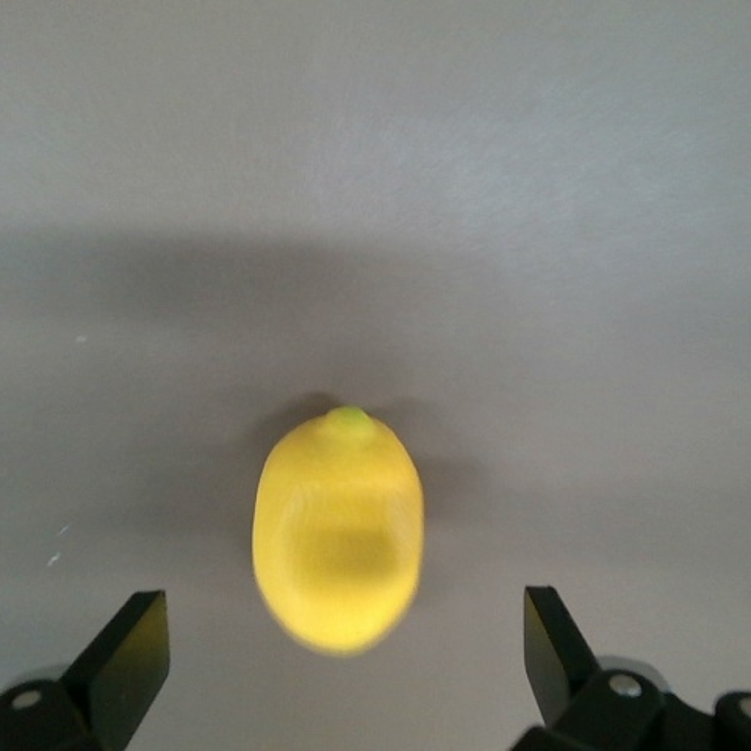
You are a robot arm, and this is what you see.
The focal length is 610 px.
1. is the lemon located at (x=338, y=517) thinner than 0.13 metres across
yes
